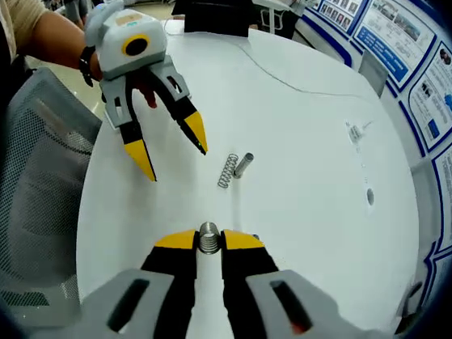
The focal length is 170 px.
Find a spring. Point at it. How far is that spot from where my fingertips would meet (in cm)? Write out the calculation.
Where the fingertips would meet: at (215, 229), depth ≈ 12.5 cm
Spring: at (229, 168), depth ≈ 25.2 cm
Forward = object depth - fingertip depth = 25.2 - 12.5 = 12.7 cm
Right of the fingertips ≈ 2.4 cm
Down from the fingertips ≈ -3.6 cm
Distance = √(forward² + right² + down²) = √(12.7² + 2.4² + (-3.6)²) = 13.4 cm
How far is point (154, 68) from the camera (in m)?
0.175
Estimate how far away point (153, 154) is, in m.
0.250
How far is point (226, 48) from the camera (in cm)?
43.0
